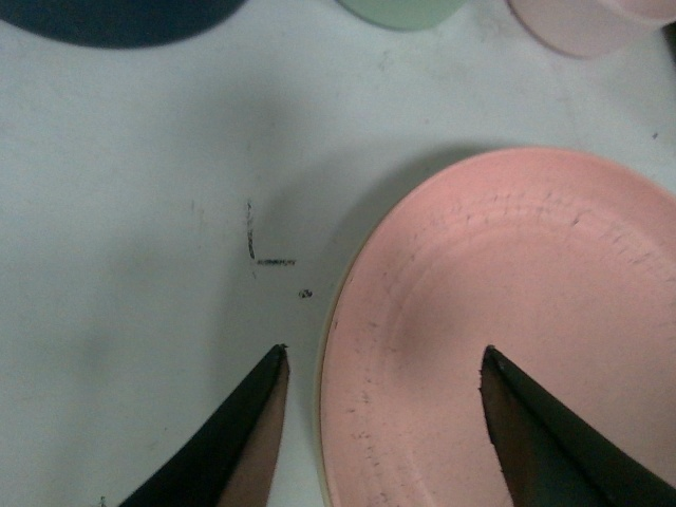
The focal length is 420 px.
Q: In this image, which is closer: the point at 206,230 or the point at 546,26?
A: The point at 206,230
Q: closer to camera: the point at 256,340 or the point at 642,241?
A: The point at 256,340
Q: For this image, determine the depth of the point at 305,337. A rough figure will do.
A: Roughly 7 inches
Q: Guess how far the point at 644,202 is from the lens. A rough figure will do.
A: Roughly 8 inches
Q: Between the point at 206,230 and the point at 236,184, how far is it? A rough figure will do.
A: Roughly 1 inch
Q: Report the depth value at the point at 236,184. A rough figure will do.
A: Roughly 8 inches
